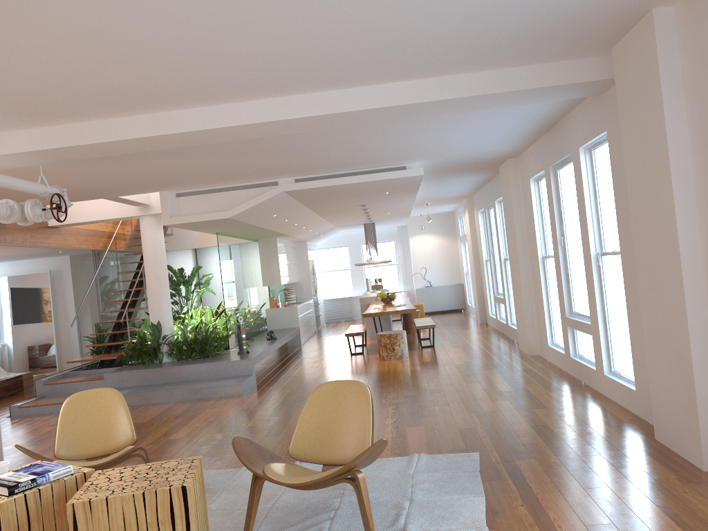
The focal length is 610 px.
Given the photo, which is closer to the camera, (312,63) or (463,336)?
(312,63)

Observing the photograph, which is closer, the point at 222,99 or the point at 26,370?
the point at 222,99

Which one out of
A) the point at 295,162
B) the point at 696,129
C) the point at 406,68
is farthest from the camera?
the point at 295,162

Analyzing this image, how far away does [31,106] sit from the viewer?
14.0ft

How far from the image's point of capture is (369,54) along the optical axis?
12.9ft

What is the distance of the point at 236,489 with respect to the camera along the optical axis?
13.8 feet

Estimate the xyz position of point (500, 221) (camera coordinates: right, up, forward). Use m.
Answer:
(2.50, 0.75, 10.42)

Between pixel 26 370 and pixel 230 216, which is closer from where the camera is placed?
pixel 230 216

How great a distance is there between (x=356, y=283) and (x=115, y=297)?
776 cm

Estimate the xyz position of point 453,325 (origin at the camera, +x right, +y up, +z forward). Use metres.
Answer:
(2.14, -1.30, 13.13)

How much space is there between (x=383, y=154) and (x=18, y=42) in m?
4.36

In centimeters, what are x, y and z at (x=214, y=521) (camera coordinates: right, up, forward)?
(-84, -155, 371)

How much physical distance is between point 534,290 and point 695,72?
4903 mm

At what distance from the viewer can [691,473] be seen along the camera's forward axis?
3.66m

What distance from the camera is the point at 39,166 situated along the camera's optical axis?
5718mm

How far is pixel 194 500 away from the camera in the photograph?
2.93 m

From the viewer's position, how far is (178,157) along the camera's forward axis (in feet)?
19.7

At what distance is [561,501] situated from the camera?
3.46 meters

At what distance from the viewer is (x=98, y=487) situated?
297 centimetres

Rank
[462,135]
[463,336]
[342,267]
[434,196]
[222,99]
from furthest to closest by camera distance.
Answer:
[342,267] > [434,196] > [463,336] > [462,135] > [222,99]

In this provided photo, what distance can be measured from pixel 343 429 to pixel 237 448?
0.65 metres

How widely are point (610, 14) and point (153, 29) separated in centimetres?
266

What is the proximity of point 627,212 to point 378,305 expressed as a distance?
727 cm
